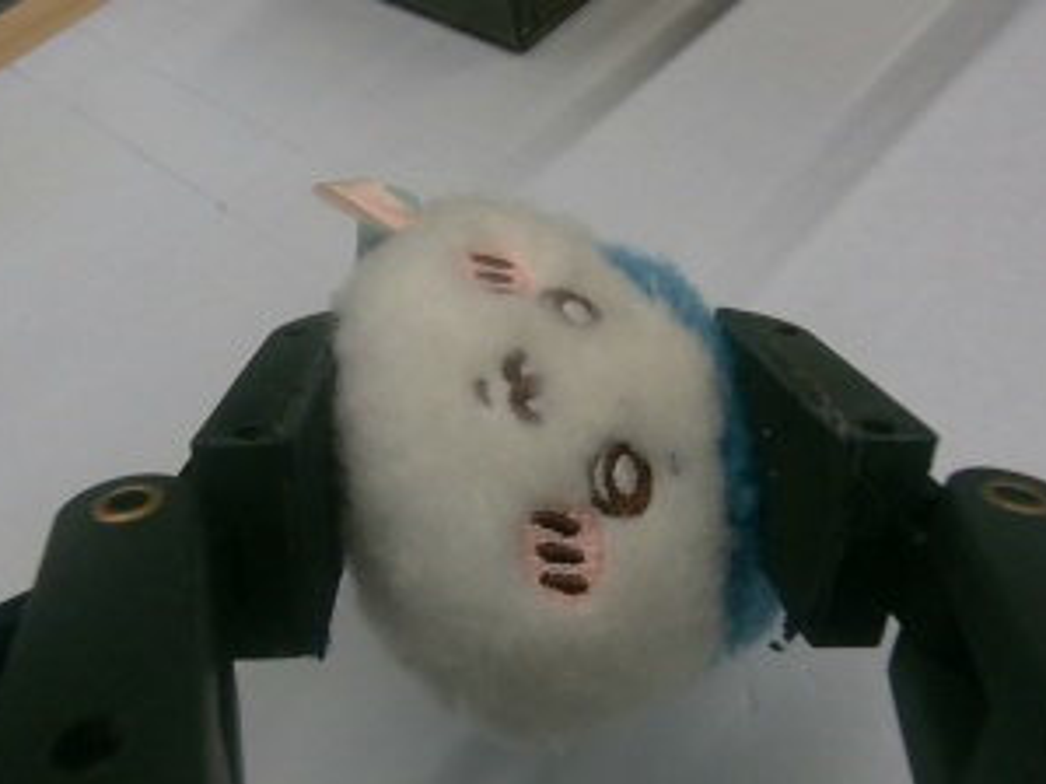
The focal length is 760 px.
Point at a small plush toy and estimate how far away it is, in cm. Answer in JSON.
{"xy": [547, 460], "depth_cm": 8.6}
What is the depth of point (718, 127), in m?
0.207
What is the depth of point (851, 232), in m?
0.179
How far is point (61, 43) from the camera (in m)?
0.298
